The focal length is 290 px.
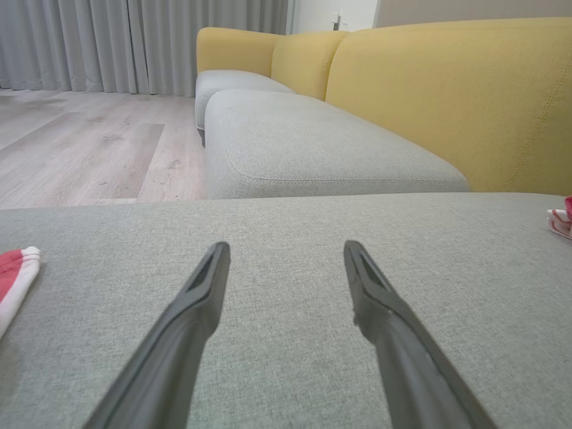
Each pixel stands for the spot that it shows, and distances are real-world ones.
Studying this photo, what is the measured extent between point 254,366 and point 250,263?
0.280 feet

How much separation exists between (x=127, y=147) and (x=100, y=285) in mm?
1602

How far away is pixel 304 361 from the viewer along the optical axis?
153 millimetres

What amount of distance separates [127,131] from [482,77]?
182.4 cm

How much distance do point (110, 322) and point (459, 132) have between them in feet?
2.72

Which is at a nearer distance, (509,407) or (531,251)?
(509,407)

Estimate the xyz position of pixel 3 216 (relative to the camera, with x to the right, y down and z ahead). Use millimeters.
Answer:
(-257, 2, 254)

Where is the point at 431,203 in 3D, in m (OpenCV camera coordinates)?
(0.190, -0.014, 0.381)

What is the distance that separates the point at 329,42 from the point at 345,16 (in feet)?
2.01

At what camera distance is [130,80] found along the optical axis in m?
2.97

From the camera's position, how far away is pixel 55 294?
177 millimetres

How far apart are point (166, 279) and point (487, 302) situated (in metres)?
0.23

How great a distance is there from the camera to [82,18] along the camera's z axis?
264.5cm

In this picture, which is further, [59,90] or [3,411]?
[59,90]

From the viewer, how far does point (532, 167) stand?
61.3 cm

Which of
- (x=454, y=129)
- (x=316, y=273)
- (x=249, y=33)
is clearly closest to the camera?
(x=316, y=273)

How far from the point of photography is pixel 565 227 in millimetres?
323

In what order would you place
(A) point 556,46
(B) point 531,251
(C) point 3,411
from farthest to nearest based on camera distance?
(A) point 556,46
(B) point 531,251
(C) point 3,411

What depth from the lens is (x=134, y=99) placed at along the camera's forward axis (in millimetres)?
2736

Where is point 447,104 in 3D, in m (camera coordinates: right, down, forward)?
(0.425, -0.289, 0.771)

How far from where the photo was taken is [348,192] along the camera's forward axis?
0.56 metres

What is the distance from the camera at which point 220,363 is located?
147 millimetres

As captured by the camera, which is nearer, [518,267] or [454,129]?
[518,267]
